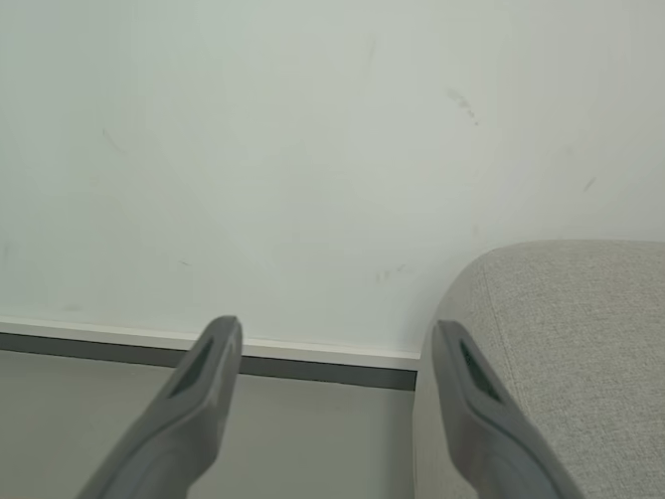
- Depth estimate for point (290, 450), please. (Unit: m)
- 0.642 m
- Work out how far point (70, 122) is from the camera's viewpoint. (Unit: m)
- 0.619 m
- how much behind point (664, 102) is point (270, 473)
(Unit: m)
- 0.086 m
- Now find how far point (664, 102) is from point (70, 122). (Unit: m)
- 0.690 m
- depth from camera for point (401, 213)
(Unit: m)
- 0.619 m
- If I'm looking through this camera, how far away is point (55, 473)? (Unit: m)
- 0.598 m
